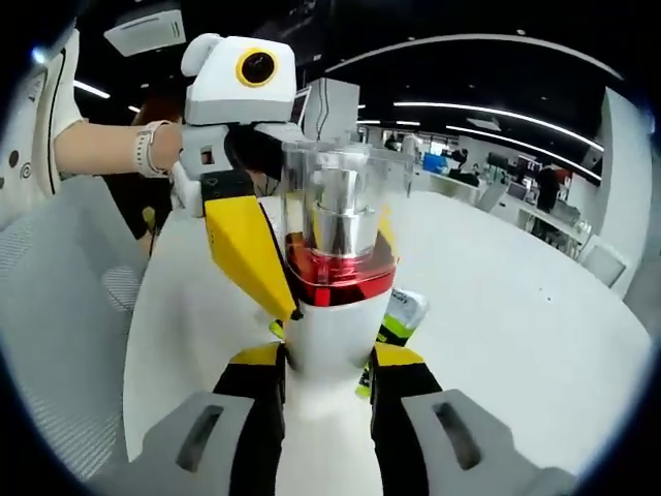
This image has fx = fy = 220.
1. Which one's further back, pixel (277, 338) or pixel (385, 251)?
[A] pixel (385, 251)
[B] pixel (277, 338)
[B] pixel (277, 338)
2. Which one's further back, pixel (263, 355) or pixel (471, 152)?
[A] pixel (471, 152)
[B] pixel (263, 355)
[A] pixel (471, 152)
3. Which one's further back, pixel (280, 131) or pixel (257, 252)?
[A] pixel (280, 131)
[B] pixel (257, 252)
[A] pixel (280, 131)
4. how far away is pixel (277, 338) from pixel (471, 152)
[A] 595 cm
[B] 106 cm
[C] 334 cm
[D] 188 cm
[A] 595 cm
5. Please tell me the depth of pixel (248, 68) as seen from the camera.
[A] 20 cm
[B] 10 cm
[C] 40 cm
[B] 10 cm
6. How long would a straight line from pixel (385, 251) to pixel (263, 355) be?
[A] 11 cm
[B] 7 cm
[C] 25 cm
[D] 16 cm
[B] 7 cm
